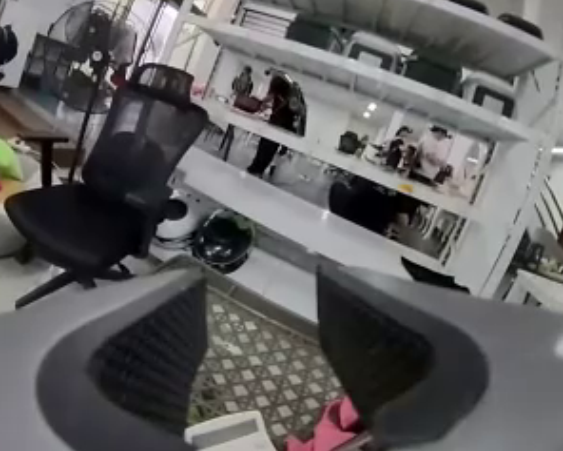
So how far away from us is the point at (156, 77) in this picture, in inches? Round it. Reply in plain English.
The camera sees the point at (156, 77) at a depth of 45 in.
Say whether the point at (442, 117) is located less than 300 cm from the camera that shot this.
Yes.
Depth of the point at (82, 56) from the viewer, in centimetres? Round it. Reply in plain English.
In this image, the depth of the point at (82, 56) is roughly 307 cm.
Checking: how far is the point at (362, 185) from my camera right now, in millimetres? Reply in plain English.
Relative to the camera, the point at (362, 185) sits at a depth of 2302 mm.
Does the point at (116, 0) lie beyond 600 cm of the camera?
No.
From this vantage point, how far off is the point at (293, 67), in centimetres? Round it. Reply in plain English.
Measured from the camera, the point at (293, 67) is 163 cm away.
